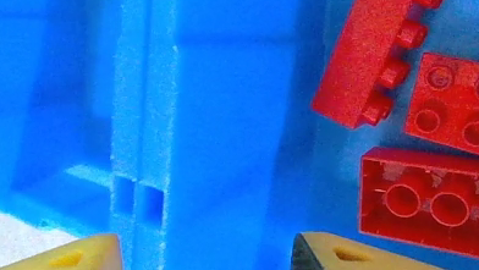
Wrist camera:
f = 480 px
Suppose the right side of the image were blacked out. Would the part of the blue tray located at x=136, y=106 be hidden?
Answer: No.
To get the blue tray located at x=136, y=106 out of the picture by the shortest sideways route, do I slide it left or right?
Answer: Left.
